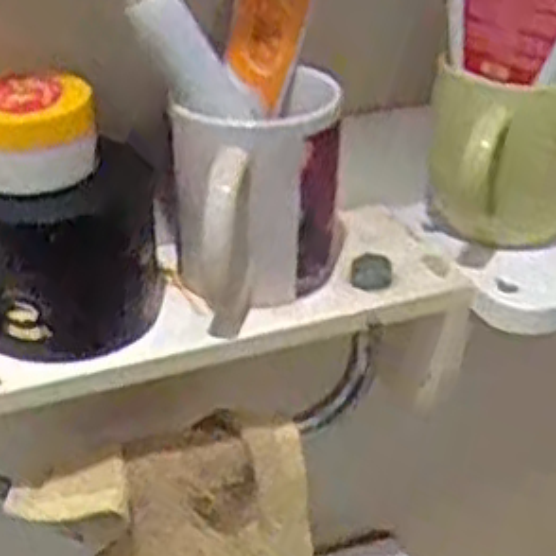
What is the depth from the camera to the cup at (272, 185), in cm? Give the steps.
Opposite edges: (325, 71), (214, 335)
Real span across the line of sight ≈ 13.3 cm
Span in pixels = √((325 − 214)² + (335 − 71)²) = 286 px
Focal length ≈ 1080 px
Distance = focal length × real span / span in pixels = 1080 × 13.3 / 286 = 50.2 cm
